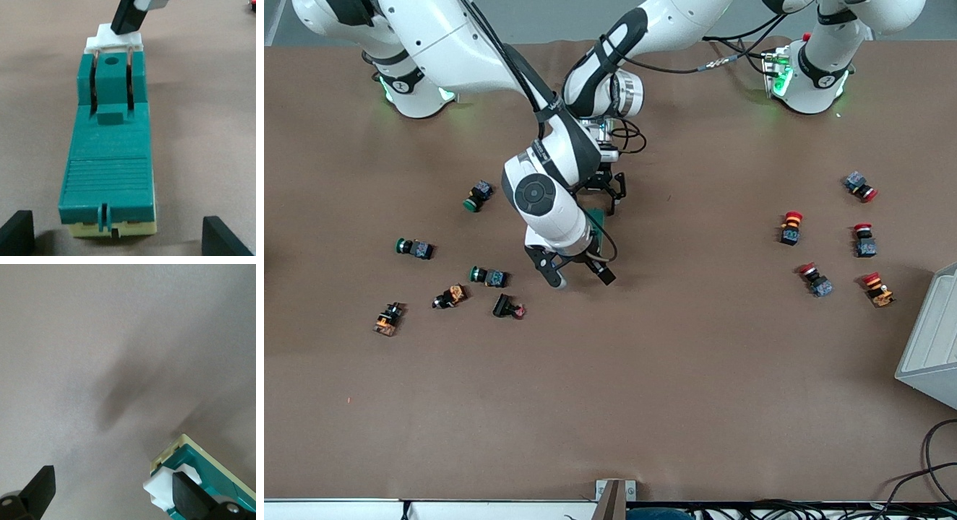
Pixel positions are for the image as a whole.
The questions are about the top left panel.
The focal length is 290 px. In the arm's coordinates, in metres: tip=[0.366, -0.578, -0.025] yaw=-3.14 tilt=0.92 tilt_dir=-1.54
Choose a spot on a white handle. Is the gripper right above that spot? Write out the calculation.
White handle: at (115, 39)
Spot straight below the gripper: (120, 227)
Error right in the image ≈ -0.001 m
Error up in the image ≈ 0.103 m
Image right, in the arm's axes = (cos(yaw), sin(yaw)) = (cos(-3.14), sin(-3.14)) = (-1.000, -0.002)
Image up, in the arm's axes = (-sin(yaw), cos(yaw)) = (0.002, -1.000)
Move = error right * image right + error up * image up = -0.001 * (-1.000, -0.002) + 0.103 * (0.002, -1.000) = (0.001, -0.103) m
Goal = tip + move = (0.366, -0.578) + (0.001, -0.103) = (0.367, -0.681) m
Length of the move = sqrt(0.001^2 + (-0.103)^2) = 0.103 m
Lined up (within 0.02 m)? 0.103 >= 0.02, so no
